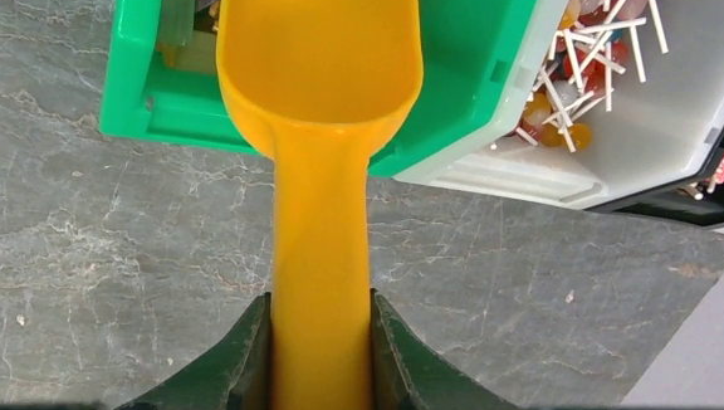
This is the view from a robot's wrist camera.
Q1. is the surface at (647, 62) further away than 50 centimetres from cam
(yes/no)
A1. No.

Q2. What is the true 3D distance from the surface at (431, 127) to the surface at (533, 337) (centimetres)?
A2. Estimated: 23.7 centimetres.

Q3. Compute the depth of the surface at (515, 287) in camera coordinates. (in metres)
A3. The depth is 0.354 metres.

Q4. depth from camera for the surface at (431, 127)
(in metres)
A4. I'd say 0.205 metres.

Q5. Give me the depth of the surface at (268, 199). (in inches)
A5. Somewhere near 10.1 inches.

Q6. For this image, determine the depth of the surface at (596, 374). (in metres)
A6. I'd say 0.438 metres.

